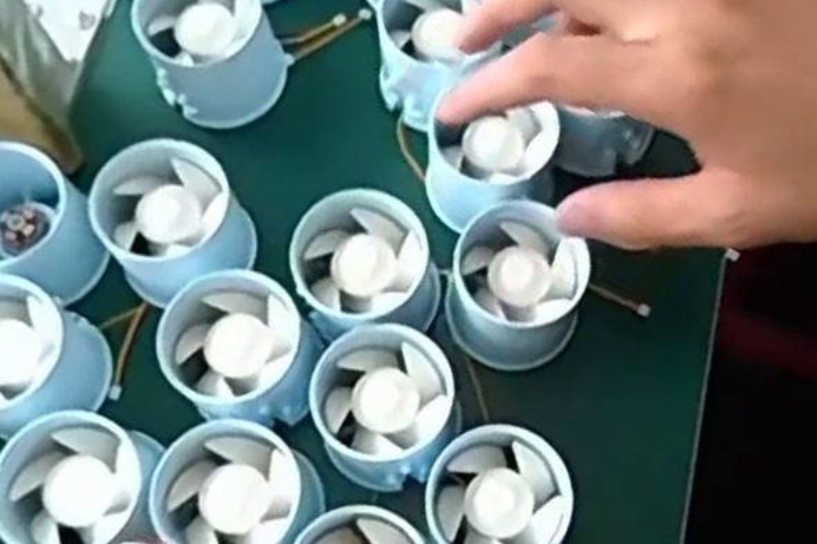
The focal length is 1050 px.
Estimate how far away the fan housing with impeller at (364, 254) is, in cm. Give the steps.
Edge pixels: (290, 267), (436, 267)
True size ≈ 5.8 cm
Apparent size = 436 - 290 = 146 px
Depth = focal length × true size / apparent size = 1050 × 5.8 / 146 = 41.7 cm
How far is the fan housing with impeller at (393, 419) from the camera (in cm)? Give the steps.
Edge pixels: (385, 324), (385, 494)
True size ≈ 6.5 cm
Apparent size = 494 - 324 = 170 px
Depth = focal length × true size / apparent size = 1050 × 6.5 / 170 = 40.1 cm
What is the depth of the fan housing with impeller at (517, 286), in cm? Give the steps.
Edge pixels: (517, 200), (517, 373)
True size ≈ 6.9 cm
Apparent size = 373 - 200 = 173 px
Depth = focal length × true size / apparent size = 1050 × 6.9 / 173 = 41.9 cm
